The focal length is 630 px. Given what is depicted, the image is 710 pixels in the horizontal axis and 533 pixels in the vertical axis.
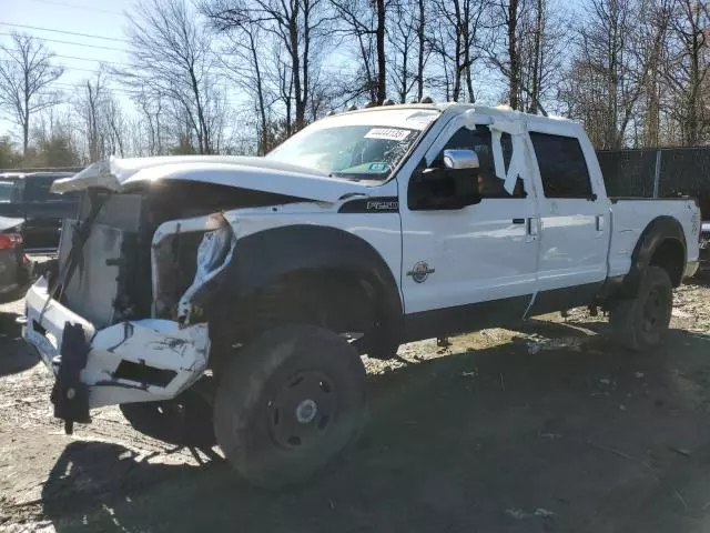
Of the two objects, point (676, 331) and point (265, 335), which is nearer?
point (265, 335)

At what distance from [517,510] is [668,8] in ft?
80.5

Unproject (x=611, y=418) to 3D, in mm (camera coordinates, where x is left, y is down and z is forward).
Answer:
(-1921, 1133, 4676)

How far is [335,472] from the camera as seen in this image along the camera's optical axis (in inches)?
145

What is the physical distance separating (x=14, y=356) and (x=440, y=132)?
4.73 m

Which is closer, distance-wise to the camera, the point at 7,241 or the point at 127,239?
the point at 127,239

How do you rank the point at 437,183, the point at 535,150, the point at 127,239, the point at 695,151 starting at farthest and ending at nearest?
the point at 695,151, the point at 535,150, the point at 437,183, the point at 127,239

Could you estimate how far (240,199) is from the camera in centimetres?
334

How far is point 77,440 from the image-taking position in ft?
13.6

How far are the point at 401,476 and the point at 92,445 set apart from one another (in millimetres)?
2017

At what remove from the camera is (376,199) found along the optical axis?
371 centimetres

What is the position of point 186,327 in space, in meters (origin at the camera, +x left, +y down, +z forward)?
(0.79, 0.28, 2.93)

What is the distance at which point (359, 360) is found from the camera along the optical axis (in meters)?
3.63

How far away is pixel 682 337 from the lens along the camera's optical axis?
7164 millimetres

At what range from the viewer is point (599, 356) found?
20.9 ft

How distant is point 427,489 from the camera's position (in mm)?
3512

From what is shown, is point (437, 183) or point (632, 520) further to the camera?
point (437, 183)

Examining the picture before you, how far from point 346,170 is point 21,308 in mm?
6066

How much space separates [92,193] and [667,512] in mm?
3616

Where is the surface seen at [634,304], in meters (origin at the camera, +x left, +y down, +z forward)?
(-2.76, 0.38, 6.19)

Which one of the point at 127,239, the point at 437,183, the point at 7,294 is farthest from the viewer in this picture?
the point at 7,294

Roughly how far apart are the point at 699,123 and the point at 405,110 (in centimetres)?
2123

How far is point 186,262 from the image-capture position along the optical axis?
10.2 feet
